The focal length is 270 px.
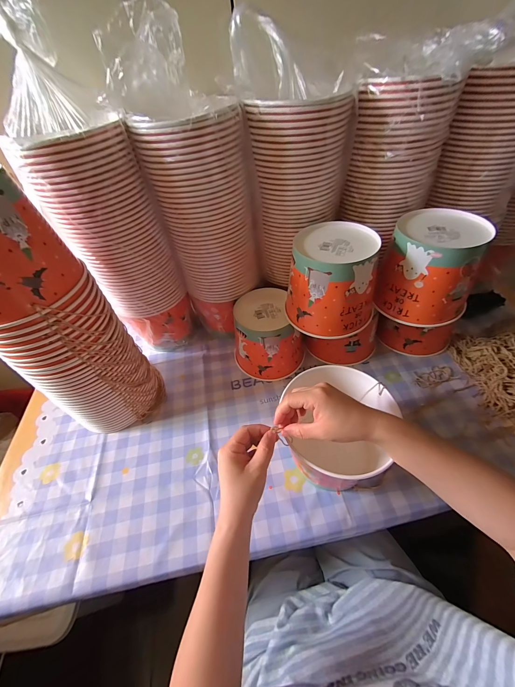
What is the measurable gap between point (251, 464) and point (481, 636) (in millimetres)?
283

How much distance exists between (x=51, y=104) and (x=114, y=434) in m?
0.523

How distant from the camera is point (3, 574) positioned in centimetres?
39.0

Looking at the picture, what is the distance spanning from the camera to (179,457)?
1.589ft

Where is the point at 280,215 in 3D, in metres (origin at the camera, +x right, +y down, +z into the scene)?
(0.040, -0.224, 0.465)

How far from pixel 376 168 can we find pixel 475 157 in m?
0.162

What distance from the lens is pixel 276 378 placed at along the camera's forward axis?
0.576m

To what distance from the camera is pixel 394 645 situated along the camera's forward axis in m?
0.345

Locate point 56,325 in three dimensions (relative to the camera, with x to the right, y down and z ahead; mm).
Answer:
(-264, -24, 349)

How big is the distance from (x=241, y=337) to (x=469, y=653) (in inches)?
19.01

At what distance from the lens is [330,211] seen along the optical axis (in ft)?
1.560

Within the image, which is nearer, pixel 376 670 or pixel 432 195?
pixel 376 670

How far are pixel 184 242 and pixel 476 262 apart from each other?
456mm

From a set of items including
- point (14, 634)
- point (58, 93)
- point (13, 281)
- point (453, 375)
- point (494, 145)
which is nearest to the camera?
point (13, 281)

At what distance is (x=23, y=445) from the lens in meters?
0.530

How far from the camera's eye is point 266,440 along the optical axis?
323mm

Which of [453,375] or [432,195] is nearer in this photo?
[432,195]

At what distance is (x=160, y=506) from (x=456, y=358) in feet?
2.093

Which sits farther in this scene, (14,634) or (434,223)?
(14,634)

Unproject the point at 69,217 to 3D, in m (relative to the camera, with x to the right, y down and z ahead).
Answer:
(-0.279, -0.187, 0.395)

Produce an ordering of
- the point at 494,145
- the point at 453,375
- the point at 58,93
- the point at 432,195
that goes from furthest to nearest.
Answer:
the point at 453,375 → the point at 432,195 → the point at 494,145 → the point at 58,93

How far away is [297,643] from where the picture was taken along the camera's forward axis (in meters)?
0.387

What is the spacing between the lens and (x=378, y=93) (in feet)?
1.187
